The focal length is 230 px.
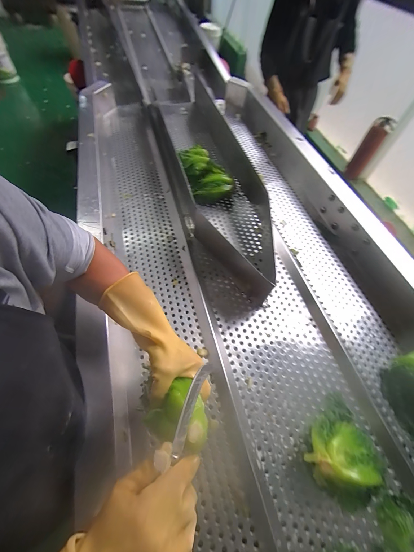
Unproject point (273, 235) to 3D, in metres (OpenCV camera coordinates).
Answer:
(0.235, -0.142, 0.794)

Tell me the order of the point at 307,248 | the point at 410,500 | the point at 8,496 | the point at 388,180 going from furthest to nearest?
1. the point at 388,180
2. the point at 307,248
3. the point at 410,500
4. the point at 8,496

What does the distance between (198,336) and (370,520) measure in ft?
1.627

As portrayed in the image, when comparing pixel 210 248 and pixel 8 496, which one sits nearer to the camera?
pixel 8 496

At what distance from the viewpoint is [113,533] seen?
8.56 inches

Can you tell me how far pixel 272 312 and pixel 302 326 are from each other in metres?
0.088

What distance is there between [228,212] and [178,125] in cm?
67.9

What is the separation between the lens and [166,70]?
1.627 metres

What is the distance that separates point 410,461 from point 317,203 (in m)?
0.789

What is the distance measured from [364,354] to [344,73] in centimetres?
138.2

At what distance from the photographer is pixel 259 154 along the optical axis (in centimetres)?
104.2

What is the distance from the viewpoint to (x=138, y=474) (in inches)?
10.29

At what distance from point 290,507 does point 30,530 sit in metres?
0.439

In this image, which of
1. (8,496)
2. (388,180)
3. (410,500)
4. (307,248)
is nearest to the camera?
(8,496)

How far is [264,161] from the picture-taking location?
3.336ft

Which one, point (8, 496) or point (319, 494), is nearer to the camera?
point (8, 496)

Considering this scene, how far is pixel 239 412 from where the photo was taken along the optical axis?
51.8 cm

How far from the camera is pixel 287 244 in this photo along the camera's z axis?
30.76 inches

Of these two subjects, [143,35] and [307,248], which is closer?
[307,248]

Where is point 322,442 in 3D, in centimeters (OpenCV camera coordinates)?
(23.4, 33.8, 45.8)

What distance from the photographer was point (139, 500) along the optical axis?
0.231 meters

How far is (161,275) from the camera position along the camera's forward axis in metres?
0.691

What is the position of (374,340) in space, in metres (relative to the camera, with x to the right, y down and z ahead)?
(0.474, 0.182, 0.637)
